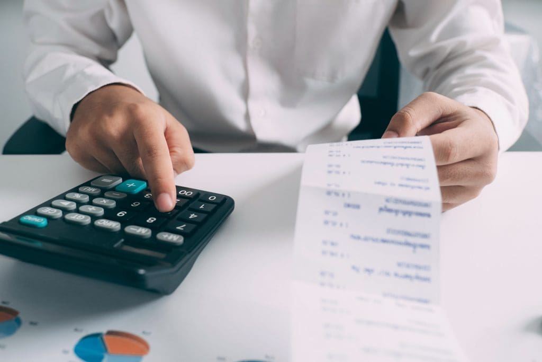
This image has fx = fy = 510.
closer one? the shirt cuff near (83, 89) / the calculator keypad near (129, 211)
the calculator keypad
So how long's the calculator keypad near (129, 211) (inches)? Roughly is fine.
~6 in
